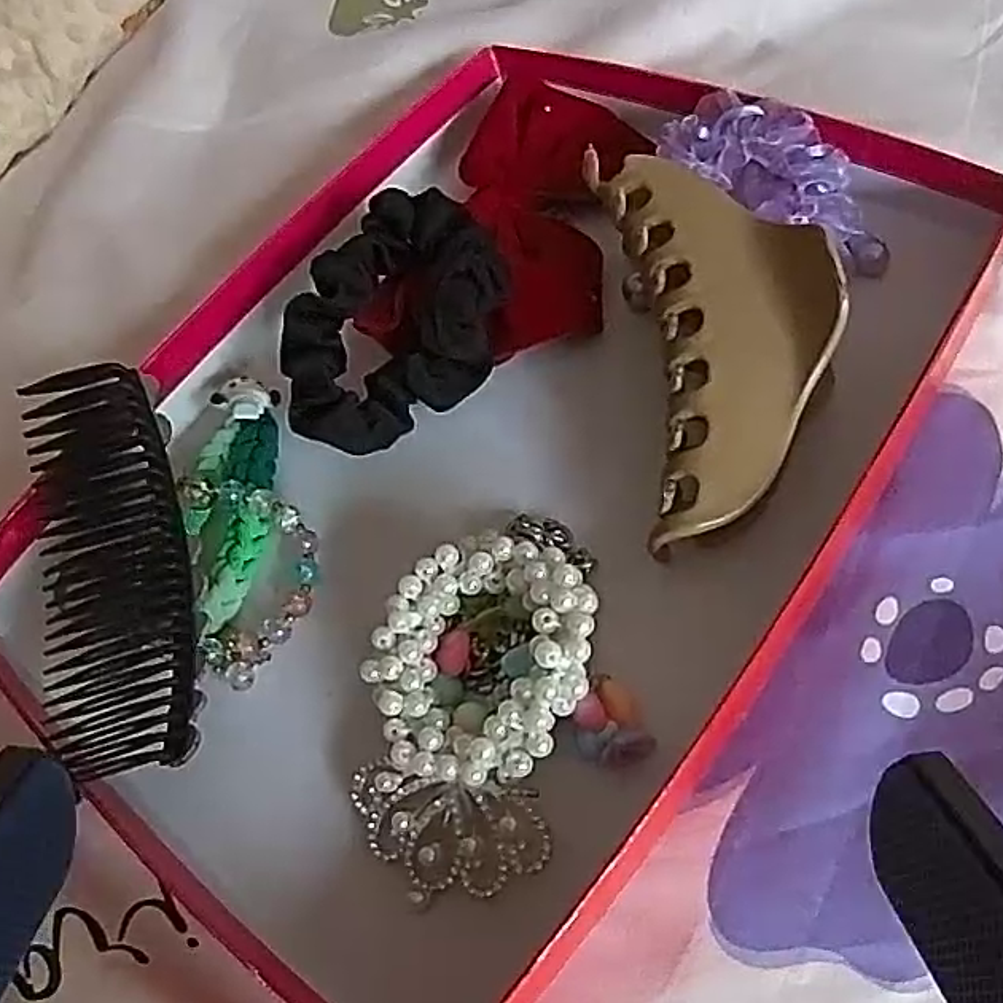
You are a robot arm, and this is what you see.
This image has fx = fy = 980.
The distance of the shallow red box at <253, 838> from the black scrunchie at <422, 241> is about 17.8 cm.
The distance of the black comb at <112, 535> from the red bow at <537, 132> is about 19.9 cm.
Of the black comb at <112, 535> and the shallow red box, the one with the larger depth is the black comb.
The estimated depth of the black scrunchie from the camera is 29.2 cm.
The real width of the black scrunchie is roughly 8.3 cm.
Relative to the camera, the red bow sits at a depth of 33.4 cm.
